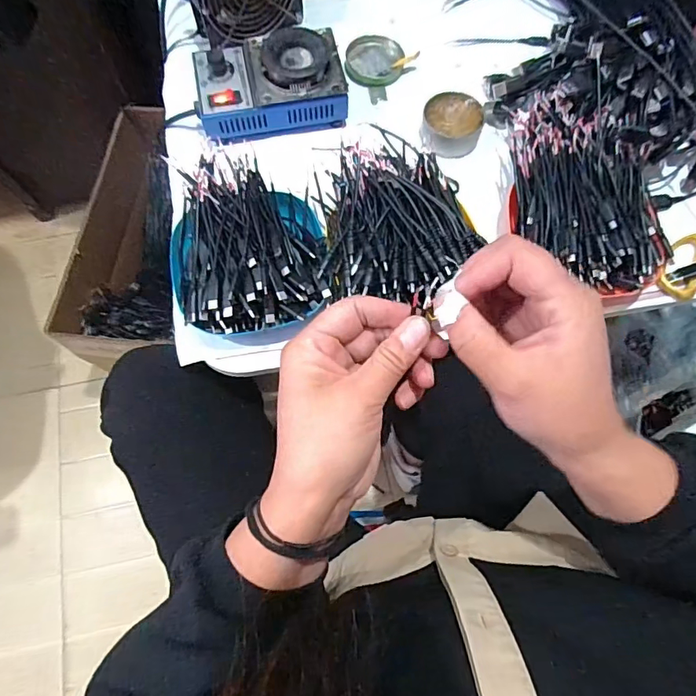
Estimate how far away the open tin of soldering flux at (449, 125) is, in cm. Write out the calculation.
Endpoints: (453, 91), (453, 158)
Actual size ≈ 7.1 cm
Size in the image = 158 - 91 = 67 px
Focal length ≈ 490 px
Distance = focal length * actual size / size in the image = 490 * 7.1 / 67 = 51.9 cm
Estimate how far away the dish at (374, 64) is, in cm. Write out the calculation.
Endpoints: (345, 55), (404, 55)
Actual size ≈ 6.8 cm
Size in the image = 404 - 345 = 59 px
Distance = focal length * actual size / size in the image = 490 * 6.8 / 59 = 56.5 cm
